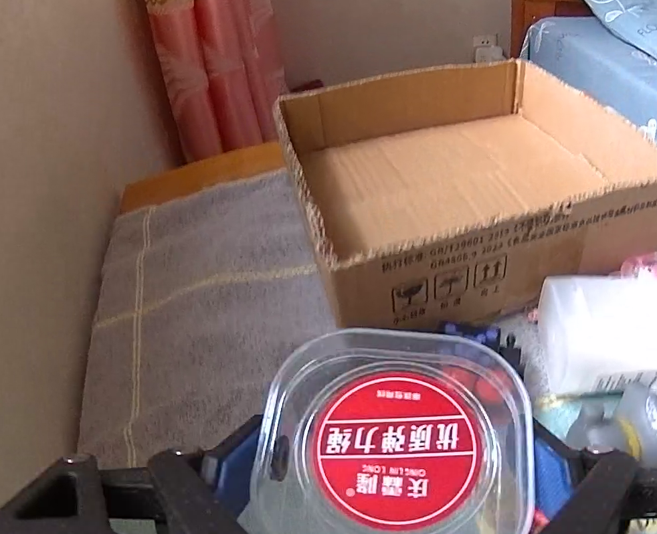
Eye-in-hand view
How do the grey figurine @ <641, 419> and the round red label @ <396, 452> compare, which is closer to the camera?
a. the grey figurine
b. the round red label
b
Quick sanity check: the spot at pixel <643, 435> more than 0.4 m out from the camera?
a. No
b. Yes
a
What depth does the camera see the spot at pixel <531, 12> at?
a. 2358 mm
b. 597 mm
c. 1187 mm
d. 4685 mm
c
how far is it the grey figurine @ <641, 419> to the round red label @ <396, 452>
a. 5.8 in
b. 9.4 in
a
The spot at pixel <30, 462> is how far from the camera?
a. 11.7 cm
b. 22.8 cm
b
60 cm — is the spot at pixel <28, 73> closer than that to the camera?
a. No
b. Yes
b
